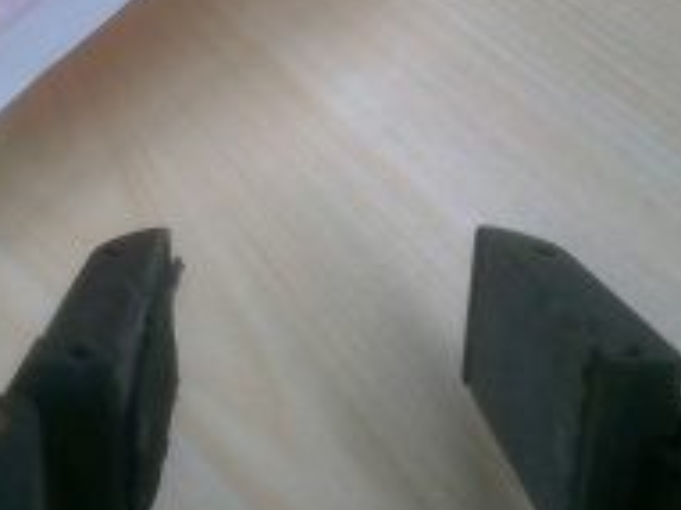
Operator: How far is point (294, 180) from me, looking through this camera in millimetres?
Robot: Approximately 150 mm.
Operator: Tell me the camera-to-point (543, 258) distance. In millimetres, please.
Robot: Approximately 92 mm.
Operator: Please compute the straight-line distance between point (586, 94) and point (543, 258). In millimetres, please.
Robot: Approximately 65 mm.
